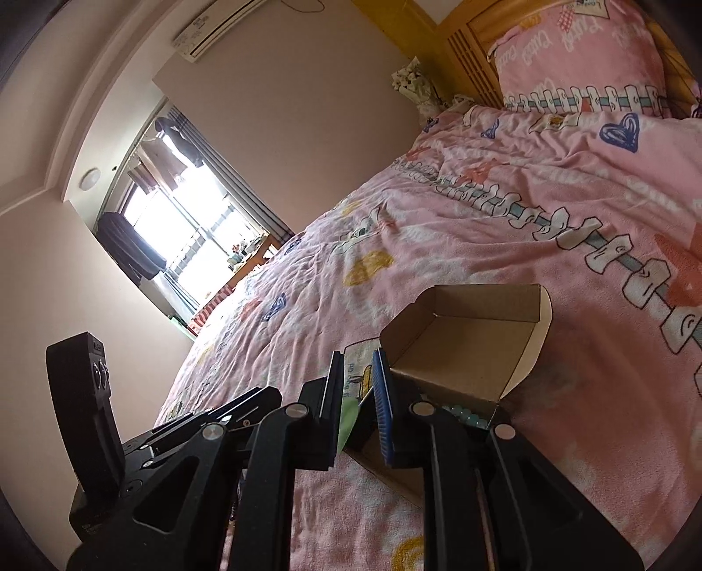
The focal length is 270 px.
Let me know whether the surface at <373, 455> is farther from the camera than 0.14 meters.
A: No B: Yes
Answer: B: Yes
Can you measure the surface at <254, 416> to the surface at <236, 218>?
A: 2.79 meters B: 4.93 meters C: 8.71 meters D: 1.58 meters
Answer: A: 2.79 meters
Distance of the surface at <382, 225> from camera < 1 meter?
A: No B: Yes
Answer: B: Yes
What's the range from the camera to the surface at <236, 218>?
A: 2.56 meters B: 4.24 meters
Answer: A: 2.56 meters
